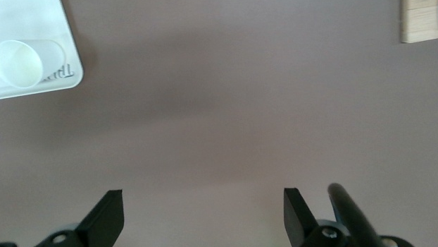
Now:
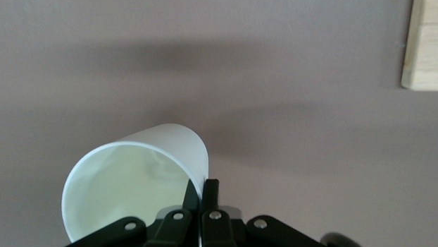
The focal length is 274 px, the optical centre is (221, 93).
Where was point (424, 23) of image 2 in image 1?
[408, 9]
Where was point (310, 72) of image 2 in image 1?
[354, 43]
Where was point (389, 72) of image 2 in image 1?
[395, 36]
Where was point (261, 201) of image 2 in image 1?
[336, 118]
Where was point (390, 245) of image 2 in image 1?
[409, 130]
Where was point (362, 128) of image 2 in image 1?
[385, 68]
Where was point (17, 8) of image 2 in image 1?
[196, 37]
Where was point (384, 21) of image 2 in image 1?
[388, 11]
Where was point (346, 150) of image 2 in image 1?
[378, 81]
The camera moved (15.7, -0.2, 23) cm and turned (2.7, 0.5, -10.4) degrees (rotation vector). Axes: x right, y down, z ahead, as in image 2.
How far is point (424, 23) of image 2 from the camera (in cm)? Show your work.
Same point in image 1: (408, 9)
Lens distortion: small
With the camera's turn undone = (408, 9) rotated by (-2.7, -0.5, 10.4) degrees = (413, 57)
Shift in y = 57 − 23 = 34 px
Pixels from centre = 57 − 93 = -36 px
Depth = (focal length × move down − pixels from centre × move ahead) ÷ shift = (274 × (-0.2) − (-36) × 23) ÷ 34 = (-54.8 − (-828)) ÷ 34 = 773.2 ÷ 34 = 22.7 cm
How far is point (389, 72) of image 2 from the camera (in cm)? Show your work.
Same point in image 1: (395, 36)
Lens distortion: small
With the camera's turn undone = (395, 36) rotated by (-2.7, -0.5, 10.4) degrees = (397, 81)
Shift in y = 81 − 72 = 9 px, too small to triangulate
Estimated depth ≈ 24.0 cm
